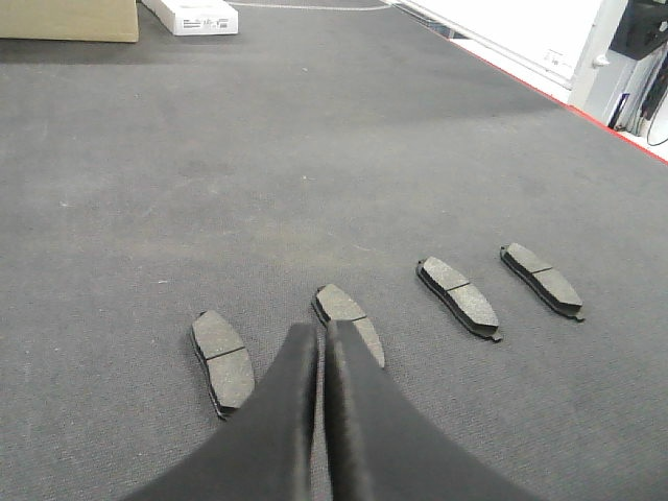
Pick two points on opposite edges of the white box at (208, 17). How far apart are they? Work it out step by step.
Actual span: about 17.0 cm
Edge pixels: (158, 17), (237, 17)
Apparent span = 237 - 158 = 79 px
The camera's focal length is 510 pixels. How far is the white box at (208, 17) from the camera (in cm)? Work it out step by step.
Distance = focal length * actual span / apparent span = 510 * 17.0 / 79 = 109.7 cm
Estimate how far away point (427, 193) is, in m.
0.671
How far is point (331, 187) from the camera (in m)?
0.652
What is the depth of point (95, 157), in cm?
63.6
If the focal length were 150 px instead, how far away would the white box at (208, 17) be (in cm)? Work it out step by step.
Distance = focal length * actual span / apparent span = 150 * 17.0 / 79 = 32.3 cm
